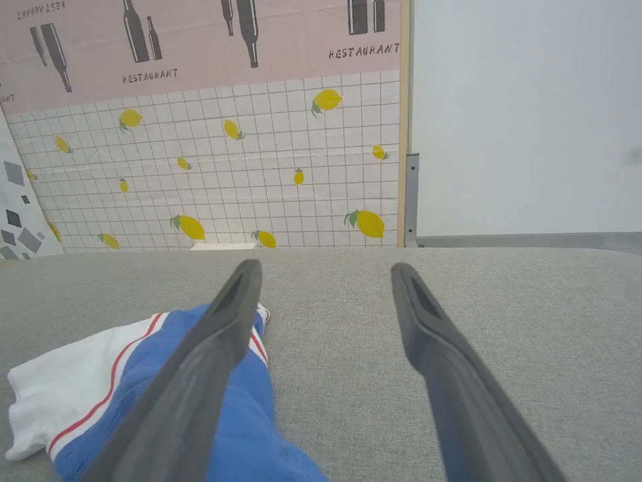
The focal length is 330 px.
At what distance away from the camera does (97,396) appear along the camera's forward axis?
262 millimetres

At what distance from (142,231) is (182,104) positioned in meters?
0.468

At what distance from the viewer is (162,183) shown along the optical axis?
3.372 ft

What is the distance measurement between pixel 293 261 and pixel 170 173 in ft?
2.406

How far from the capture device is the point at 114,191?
106.5 centimetres

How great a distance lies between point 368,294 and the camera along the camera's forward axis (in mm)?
370

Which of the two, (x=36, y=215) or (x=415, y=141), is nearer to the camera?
(x=415, y=141)

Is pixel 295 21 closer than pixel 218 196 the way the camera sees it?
Yes

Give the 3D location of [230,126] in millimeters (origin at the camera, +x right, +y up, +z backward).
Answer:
(-256, 324, -922)

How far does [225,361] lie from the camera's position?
7.7 centimetres

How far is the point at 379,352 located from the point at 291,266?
194 mm

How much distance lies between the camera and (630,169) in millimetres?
970

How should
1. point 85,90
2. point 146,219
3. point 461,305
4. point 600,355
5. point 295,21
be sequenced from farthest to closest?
point 146,219
point 85,90
point 295,21
point 461,305
point 600,355

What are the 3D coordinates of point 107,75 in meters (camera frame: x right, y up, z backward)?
(-0.605, 0.470, -0.900)

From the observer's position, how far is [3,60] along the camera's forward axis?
2.999ft

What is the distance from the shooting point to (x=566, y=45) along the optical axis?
86.3 cm

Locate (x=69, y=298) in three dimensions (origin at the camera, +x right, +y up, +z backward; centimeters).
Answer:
(-32.6, -7.5, -41.3)

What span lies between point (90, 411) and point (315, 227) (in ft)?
2.652

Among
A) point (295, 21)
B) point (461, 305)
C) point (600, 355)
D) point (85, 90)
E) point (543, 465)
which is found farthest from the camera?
point (85, 90)

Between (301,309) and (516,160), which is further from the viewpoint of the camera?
(516,160)

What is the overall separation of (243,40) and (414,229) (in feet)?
2.485

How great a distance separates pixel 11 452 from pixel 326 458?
229 millimetres

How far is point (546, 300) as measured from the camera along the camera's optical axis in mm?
342
